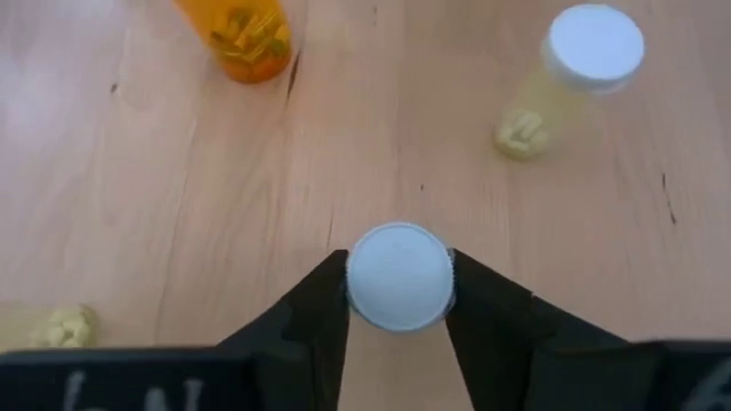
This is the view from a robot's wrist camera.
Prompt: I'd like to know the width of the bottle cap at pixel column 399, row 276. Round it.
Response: 1 inch

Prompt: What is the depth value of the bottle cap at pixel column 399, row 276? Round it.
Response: 3 inches

